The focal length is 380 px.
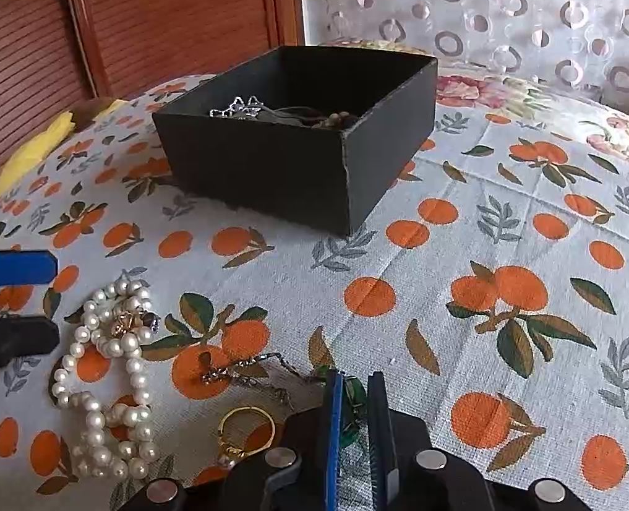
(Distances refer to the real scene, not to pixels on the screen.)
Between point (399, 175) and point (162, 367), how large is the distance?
162mm

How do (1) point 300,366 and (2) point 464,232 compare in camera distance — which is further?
(2) point 464,232

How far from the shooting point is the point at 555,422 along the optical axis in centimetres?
10.5

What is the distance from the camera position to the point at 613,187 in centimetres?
19.4

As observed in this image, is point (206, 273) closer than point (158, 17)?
Yes

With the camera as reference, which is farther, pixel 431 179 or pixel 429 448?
pixel 431 179

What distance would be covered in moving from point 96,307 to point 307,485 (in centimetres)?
14.7

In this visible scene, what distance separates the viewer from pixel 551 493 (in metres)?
0.055

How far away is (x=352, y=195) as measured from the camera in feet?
0.541

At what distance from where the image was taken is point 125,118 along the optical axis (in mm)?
373

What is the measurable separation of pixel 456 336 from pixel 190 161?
0.166 metres

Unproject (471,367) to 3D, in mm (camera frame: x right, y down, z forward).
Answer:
(57, 41, 127)

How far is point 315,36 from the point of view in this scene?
2.134m

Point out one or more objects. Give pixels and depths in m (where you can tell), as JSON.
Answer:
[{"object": "white pearl necklace", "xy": [110, 386]}, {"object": "black open box", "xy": [295, 151], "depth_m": 0.160}, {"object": "green pendant", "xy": [354, 399], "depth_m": 0.122}, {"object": "gold ring", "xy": [246, 430]}]

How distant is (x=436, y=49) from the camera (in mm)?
1814

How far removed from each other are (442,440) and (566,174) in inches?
7.68

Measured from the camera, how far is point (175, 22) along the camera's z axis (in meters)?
0.889

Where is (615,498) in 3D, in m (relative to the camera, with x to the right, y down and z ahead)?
(0.101, 0.081, 0.078)
